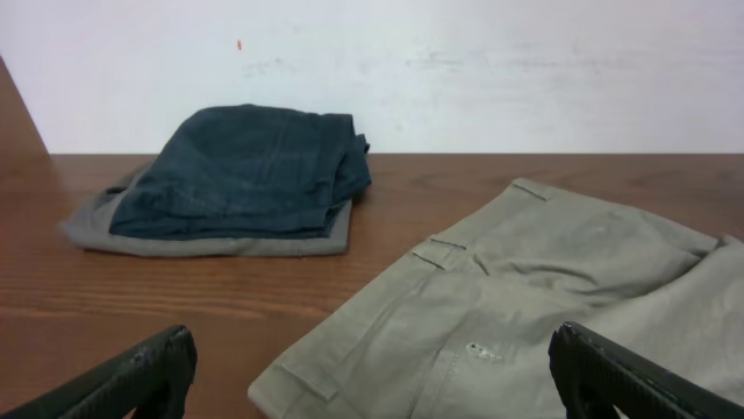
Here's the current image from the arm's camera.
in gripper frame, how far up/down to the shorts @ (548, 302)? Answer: Down 5.3in
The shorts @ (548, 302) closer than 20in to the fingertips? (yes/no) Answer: Yes
